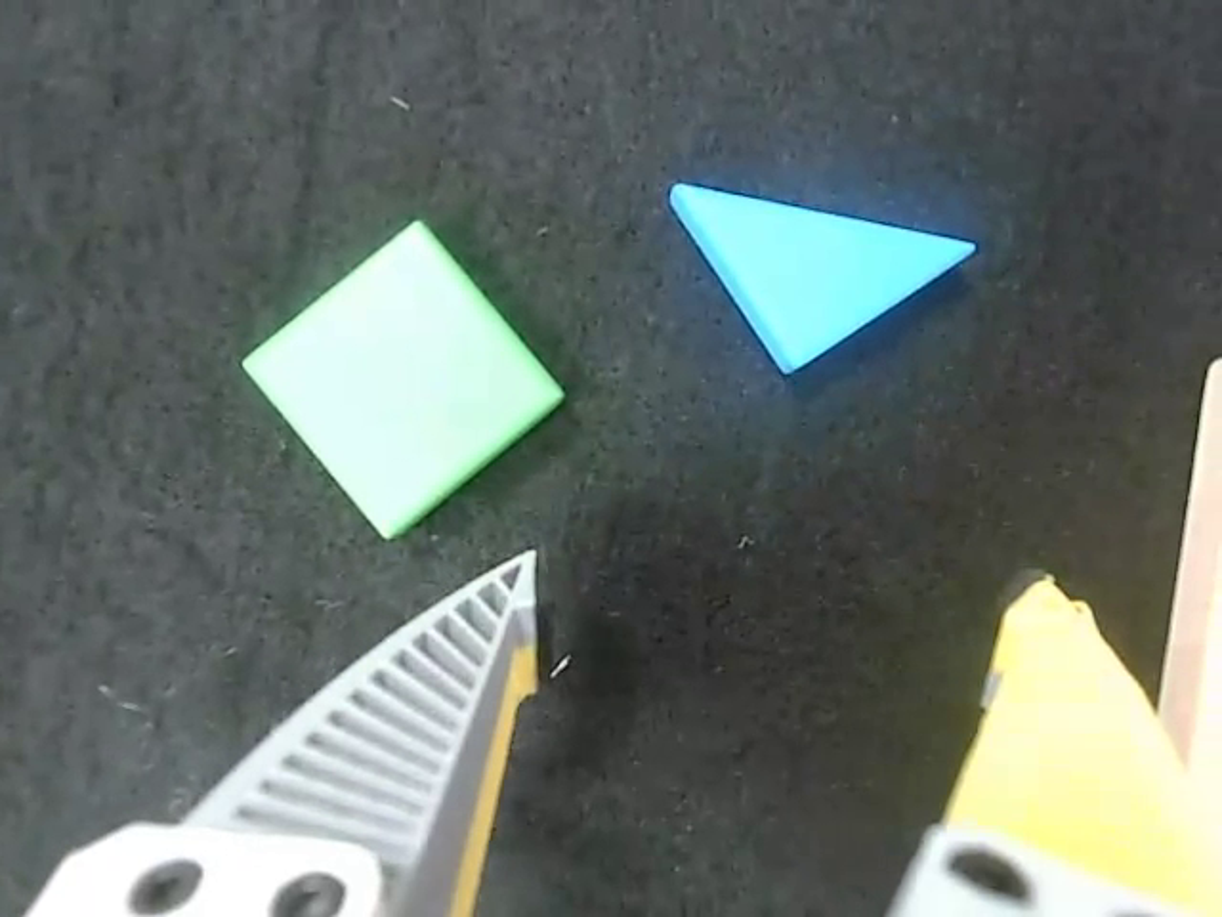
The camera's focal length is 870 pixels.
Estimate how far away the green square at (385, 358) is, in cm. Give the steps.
Actual span ≈ 3.6 cm
Opposite edges: (329, 290), (478, 471)
Span in pixels = √((478 − 329)² + (471 − 290)²) = 234 px
Distance from the camera = focal length × actual span ÷ span in pixels = 870 × 3.6 ÷ 234 = 13.4 cm
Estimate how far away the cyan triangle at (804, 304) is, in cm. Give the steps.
Actual span ≈ 2.6 cm
Opposite edges: (791, 373), (824, 210)
Span in pixels = √((824 − 791)² + (373 − 210)²) = 166 px
Distance from the camera = focal length × actual span ÷ span in pixels = 870 × 2.6 ÷ 166 = 13.6 cm
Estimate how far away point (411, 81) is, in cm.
14.2
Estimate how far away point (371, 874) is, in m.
0.07
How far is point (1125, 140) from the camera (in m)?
0.14
